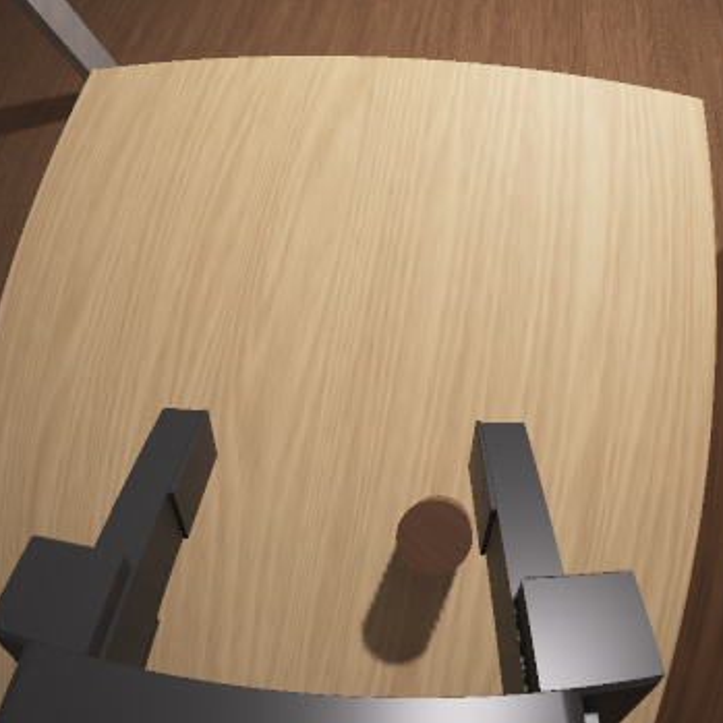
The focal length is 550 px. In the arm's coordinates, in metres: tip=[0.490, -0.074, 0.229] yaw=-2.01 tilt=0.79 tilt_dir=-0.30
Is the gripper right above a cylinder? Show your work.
Cylinder: pixel (436, 535)
Going straight down, the gripper lands at: (415, 458)
Error right in the image ≈ 0.016 m
Error up in the image ≈ -0.042 m
Image right, in the arm's axes = (cos(yaw), sin(yaw)) = (cos(-2.01), sin(-2.01)) = (-0.425, -0.905)
Image up, in the arm's axes = (-sin(yaw), cos(yaw)) = (0.905, -0.425)
Move = error right × image right + error up × image up = 0.016 × (-0.425, -0.905) + (-0.042) × (0.905, -0.425) = (-0.045, 0.003) m
Goal = tip + move = (0.490, -0.074) + (-0.045, 0.003) = (0.445, -0.071) m
Distance to move = √((-0.045)² + 0.003²) = 0.045 m
Lined up (within 0.02 m)? 0.045 ≥ 0.02, so no
